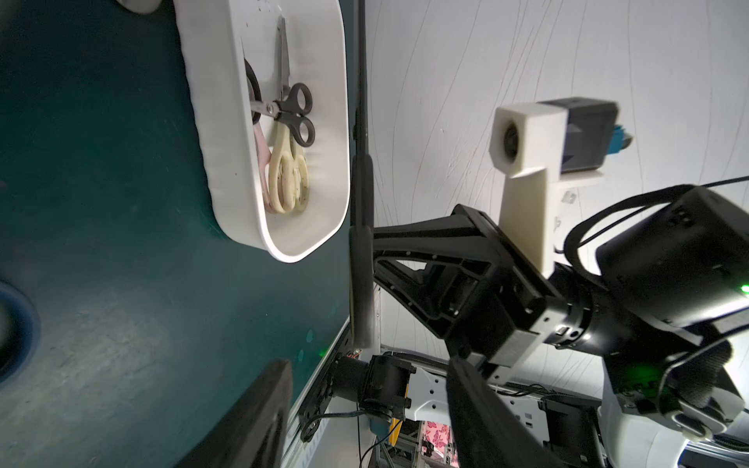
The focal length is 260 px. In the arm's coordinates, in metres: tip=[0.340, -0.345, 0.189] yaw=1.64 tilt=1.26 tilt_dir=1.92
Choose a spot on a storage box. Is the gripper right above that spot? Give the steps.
Storage box: at (226, 161)
Where the gripper would land: (83, 302)
Offset right in the image ≈ 0.073 m
Offset up in the image ≈ 0.074 m
Image right, in the arm's axes = (cos(yaw), sin(yaw)) = (cos(1.64), sin(1.64)) = (-0.069, 0.998)
Image up, in the arm's axes = (-sin(yaw), cos(yaw)) = (-0.998, -0.069)
Move = offset right × image right + offset up × image up = 0.073 × (-0.069, 0.998) + 0.074 × (-0.998, -0.069) = (-0.079, 0.068) m
New position = tip + move = (0.340, -0.345) + (-0.079, 0.068) = (0.261, -0.277) m
Distance to move = √((-0.079)² + 0.068²) = 0.104 m
Lined up (within 0.02 m)? 0.104 ≥ 0.02, so no
